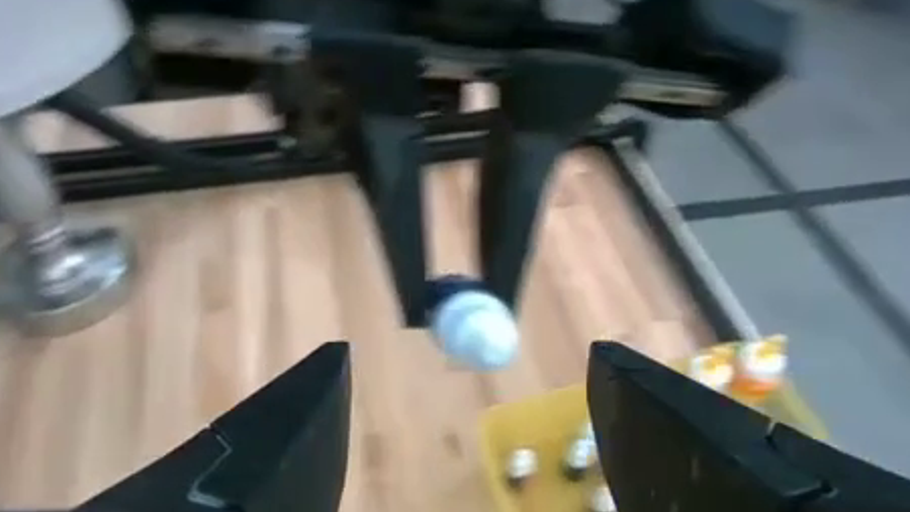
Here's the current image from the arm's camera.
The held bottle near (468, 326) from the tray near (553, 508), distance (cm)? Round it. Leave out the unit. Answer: 42
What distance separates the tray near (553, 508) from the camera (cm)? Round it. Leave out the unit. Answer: 52
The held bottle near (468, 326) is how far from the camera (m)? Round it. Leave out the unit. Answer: 0.15
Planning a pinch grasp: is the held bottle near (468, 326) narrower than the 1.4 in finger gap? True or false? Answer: True.
